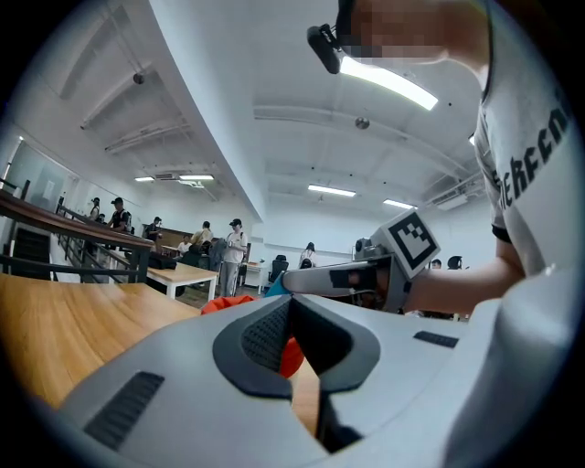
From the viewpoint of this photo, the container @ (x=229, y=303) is 0.8 feet away.
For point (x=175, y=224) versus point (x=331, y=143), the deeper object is point (x=175, y=224).
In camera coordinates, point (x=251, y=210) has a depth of 10.7 feet.
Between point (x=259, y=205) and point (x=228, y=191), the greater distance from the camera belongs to point (x=228, y=191).
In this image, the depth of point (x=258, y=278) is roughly 12.7 feet.
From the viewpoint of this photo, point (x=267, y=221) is 14.2 feet away.
